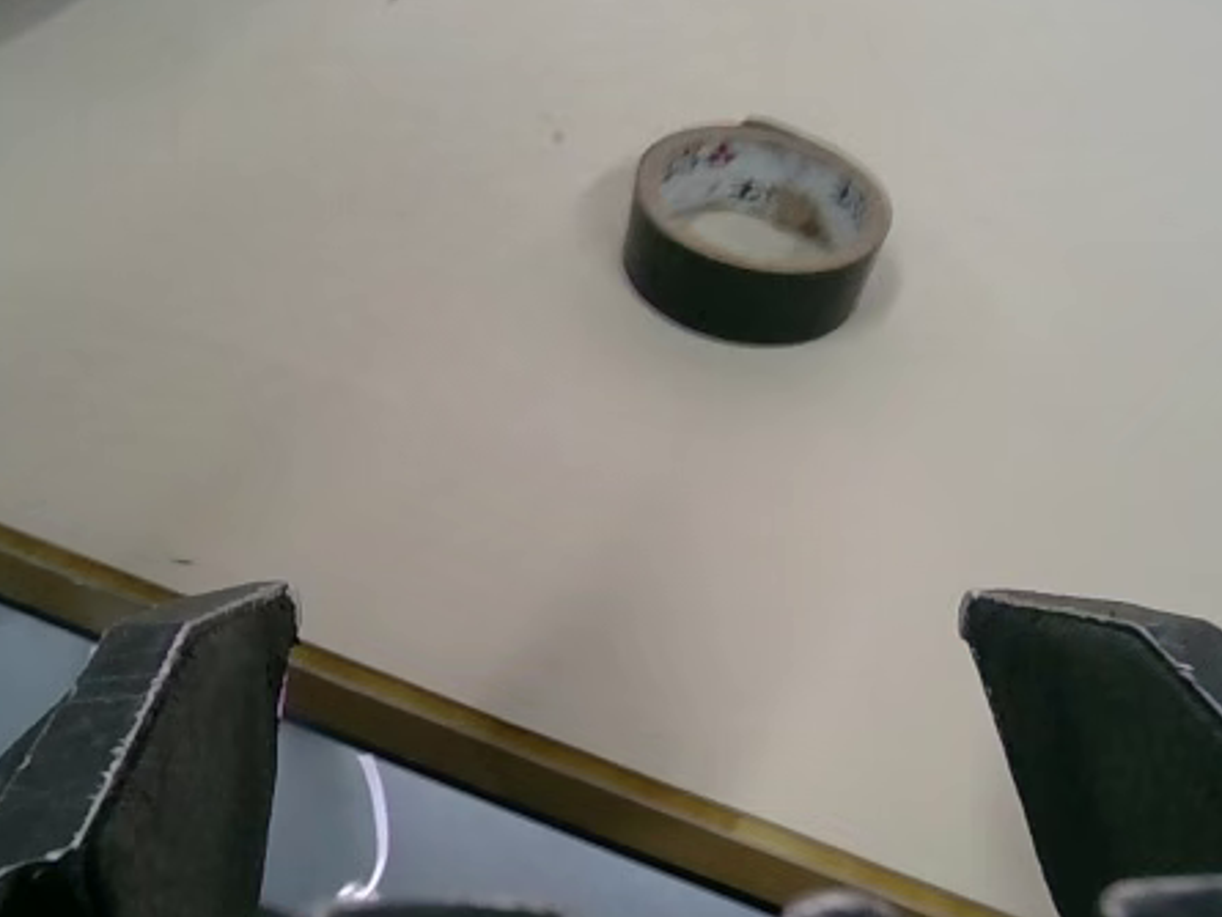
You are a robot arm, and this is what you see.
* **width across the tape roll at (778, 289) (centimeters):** 5.3
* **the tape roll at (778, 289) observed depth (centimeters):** 21.6
